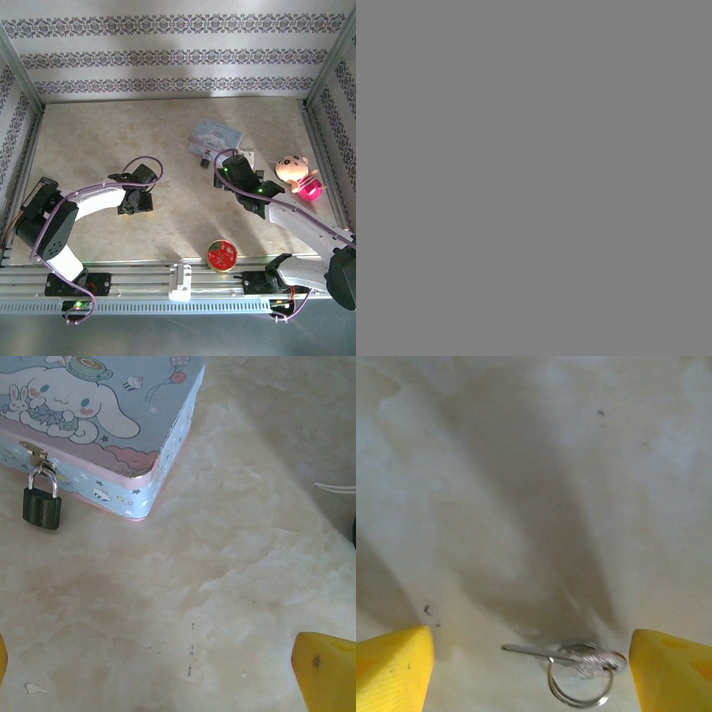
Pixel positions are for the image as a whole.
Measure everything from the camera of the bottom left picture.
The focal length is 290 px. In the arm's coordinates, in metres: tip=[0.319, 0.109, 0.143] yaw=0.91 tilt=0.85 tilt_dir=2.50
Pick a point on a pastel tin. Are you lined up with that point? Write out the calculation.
Pastel tin: at (82, 408)
Going straight down, the gripper lands at: (153, 655)
Error right in the picture ≈ -0.048 m
Error up in the picture ≈ 0.165 m
Picture right, in the arm's axes = (cos(yaw), sin(yaw)) = (cos(0.91), sin(0.91)) = (0.614, 0.790)
Picture up, in the arm's axes = (-sin(yaw), cos(yaw)) = (-0.790, 0.614)
Move = error right × picture right + error up × picture up = -0.048 × (0.614, 0.790) + 0.165 × (-0.790, 0.614) = (-0.160, 0.063) m
Goal = tip + move = (0.319, 0.109) + (-0.160, 0.063) = (0.159, 0.172) m
Length of the move = √((-0.160)² + 0.063²) = 0.172 m
Lined up (within 0.02 m)? 0.172 ≥ 0.02, so no
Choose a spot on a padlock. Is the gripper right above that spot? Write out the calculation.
Padlock: at (42, 506)
Going straight down, the gripper lands at: (153, 655)
Error right in the picture ≈ -0.089 m
Error up in the picture ≈ 0.112 m
Picture right, in the arm's axes = (cos(yaw), sin(yaw)) = (cos(0.91), sin(0.91)) = (0.614, 0.790)
Picture up, in the arm's axes = (-sin(yaw), cos(yaw)) = (-0.790, 0.614)
Move = error right × picture right + error up × picture up = -0.089 × (0.614, 0.790) + 0.112 × (-0.790, 0.614) = (-0.143, -0.002) m
Goal = tip + move = (0.319, 0.109) + (-0.143, -0.002) = (0.176, 0.107) m
Length of the move = √((-0.143)² + (-0.002)²) = 0.143 m
Lined up (within 0.02 m)? 0.143 ≥ 0.02, so no
